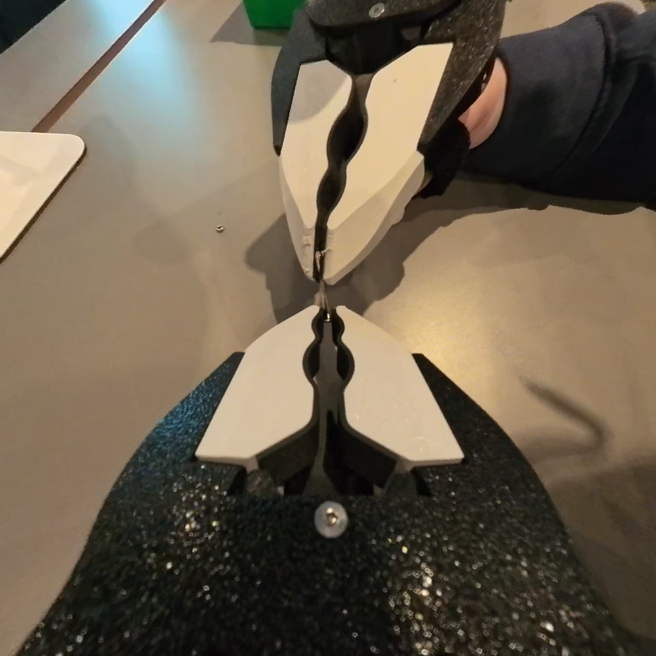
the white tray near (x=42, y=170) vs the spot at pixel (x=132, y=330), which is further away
white tray near (x=42, y=170)
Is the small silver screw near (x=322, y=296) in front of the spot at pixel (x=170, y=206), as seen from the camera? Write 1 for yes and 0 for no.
1
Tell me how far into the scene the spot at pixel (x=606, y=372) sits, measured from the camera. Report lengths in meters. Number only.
0.149
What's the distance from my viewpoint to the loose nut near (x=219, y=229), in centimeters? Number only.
21.1
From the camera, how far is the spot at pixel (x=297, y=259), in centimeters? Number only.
19.6
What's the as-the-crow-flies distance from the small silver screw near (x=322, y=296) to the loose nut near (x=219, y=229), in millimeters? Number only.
130
